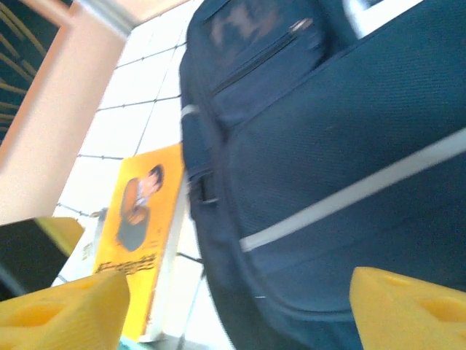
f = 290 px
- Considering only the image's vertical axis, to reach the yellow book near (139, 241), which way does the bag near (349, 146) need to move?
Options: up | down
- down
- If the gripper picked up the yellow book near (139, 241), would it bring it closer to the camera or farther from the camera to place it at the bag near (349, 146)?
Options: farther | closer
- closer
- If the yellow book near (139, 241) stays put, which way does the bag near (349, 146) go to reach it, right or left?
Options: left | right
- left
